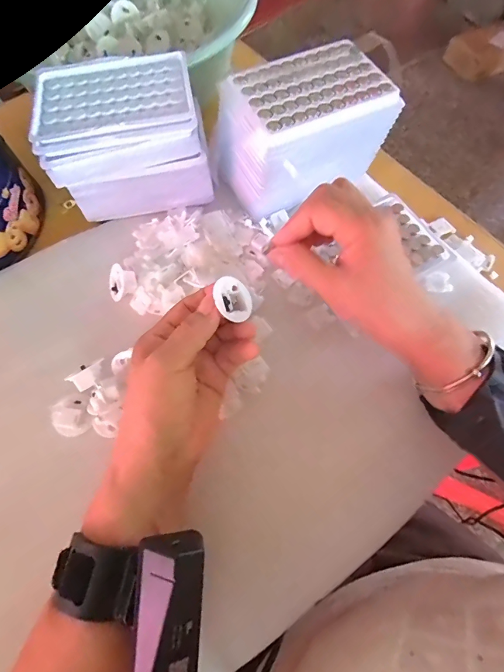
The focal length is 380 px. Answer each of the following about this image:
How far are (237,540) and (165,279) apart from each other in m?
0.221

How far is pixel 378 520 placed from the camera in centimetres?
30.0

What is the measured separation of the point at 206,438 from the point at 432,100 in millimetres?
1701

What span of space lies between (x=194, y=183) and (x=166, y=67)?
9.5 cm

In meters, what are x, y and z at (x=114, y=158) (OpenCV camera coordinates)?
(-0.117, -0.151, 0.318)

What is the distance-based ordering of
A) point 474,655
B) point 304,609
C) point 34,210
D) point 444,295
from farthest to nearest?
point 34,210
point 444,295
point 304,609
point 474,655

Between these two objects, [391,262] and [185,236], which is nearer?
[391,262]

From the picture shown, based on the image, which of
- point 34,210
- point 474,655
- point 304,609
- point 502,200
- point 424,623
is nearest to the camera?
point 474,655

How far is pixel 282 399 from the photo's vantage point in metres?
0.330

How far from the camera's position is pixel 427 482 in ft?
0.987

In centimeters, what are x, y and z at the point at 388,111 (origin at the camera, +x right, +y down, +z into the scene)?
(11.5, -18.9, 31.7)

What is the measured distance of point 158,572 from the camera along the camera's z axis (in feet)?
0.610

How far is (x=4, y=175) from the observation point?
34.0cm

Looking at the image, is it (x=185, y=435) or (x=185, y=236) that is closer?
(x=185, y=435)

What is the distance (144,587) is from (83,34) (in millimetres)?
555

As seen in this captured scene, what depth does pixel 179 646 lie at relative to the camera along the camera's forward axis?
0.184 meters

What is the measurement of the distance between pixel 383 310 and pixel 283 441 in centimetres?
14.3

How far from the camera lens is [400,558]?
0.370 meters

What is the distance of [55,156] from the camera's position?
30.4 cm

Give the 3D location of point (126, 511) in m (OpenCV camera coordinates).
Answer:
(-0.073, 0.103, 0.220)

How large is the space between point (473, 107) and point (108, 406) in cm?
184.6

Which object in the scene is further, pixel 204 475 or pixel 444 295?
pixel 444 295

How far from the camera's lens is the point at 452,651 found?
0.200 m
